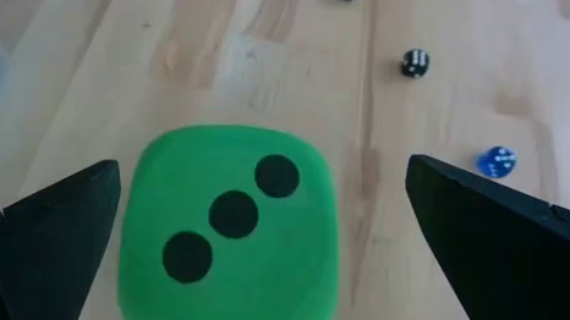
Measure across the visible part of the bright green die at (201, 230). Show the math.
Real span ≈ 7.6 cm
Edges: (122, 230), (336, 230)
Apparent span = 336 - 122 = 214 px
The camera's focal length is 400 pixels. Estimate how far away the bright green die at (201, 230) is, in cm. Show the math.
Distance = focal length × real span / apparent span = 400 × 7.6 / 214 = 14.2 cm
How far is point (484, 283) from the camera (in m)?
0.079
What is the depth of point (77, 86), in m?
0.251
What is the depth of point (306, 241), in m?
0.139
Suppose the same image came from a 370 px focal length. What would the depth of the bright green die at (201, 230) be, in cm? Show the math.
Distance = focal length × real span / apparent span = 370 × 7.6 / 214 = 13.1 cm
